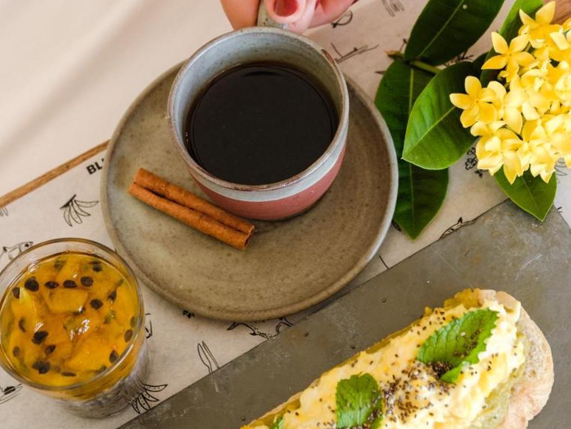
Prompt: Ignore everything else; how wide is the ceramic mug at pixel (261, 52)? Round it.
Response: About 0.08 m

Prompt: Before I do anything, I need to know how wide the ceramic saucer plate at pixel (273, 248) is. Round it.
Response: About 0.14 m

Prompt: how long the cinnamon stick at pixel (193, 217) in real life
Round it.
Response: About 0.06 m

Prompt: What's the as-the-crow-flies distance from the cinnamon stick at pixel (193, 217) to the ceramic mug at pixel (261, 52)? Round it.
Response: About 0.09 m

